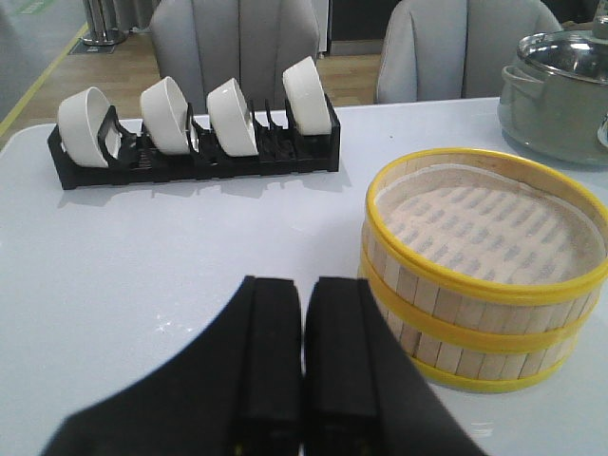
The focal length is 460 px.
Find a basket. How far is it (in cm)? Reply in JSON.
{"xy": [484, 263], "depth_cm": 41.7}
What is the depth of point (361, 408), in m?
0.07
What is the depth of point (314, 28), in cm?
130.3
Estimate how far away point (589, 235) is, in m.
0.43
